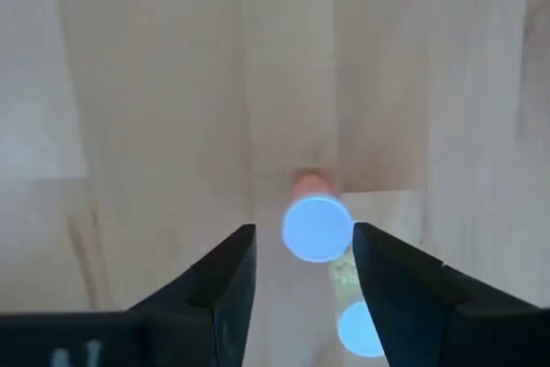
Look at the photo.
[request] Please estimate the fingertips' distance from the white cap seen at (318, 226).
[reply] Around 0.5 centimeters
